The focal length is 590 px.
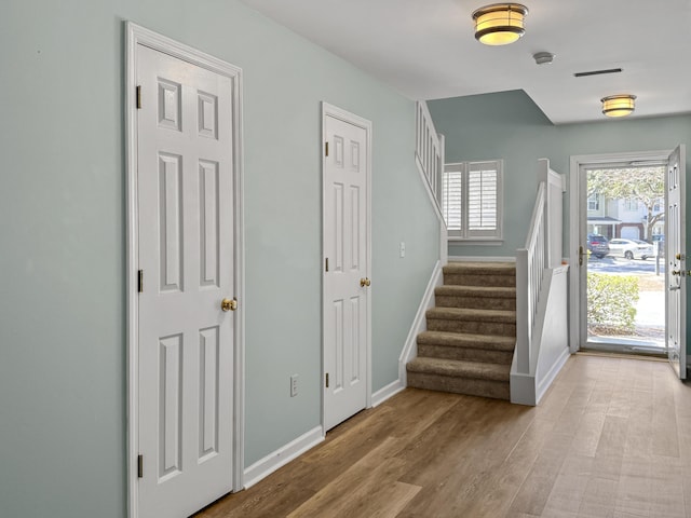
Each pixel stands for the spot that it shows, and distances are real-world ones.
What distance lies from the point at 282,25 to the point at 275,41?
0.38 ft

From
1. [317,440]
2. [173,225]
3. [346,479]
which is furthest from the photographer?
[317,440]

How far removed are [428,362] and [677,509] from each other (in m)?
2.42

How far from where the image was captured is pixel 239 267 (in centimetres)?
296

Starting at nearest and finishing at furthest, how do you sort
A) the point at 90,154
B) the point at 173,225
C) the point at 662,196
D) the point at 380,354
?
the point at 90,154, the point at 173,225, the point at 380,354, the point at 662,196

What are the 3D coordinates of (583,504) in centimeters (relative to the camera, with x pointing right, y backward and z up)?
(113, -281, -117)

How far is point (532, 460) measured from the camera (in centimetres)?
338

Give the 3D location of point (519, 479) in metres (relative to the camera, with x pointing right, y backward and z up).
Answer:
(0.92, -3.11, -1.16)

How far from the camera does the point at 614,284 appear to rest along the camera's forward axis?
6.41 metres

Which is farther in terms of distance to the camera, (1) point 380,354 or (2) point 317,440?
(1) point 380,354

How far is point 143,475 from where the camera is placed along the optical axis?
241 cm

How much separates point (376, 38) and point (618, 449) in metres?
2.84

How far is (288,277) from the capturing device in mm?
3418

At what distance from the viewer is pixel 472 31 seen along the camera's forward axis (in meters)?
3.42

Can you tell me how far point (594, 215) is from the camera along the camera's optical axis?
6.46 m

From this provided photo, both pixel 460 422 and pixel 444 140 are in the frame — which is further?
pixel 444 140

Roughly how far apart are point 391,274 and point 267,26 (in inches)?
88.9

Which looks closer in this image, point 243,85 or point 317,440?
point 243,85

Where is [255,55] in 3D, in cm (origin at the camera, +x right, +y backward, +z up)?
(-47, -310, 106)

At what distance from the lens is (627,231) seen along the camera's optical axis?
6328mm

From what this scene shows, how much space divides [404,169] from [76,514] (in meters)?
3.62

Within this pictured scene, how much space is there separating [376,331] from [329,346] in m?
0.79

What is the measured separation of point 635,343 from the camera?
6.34 m
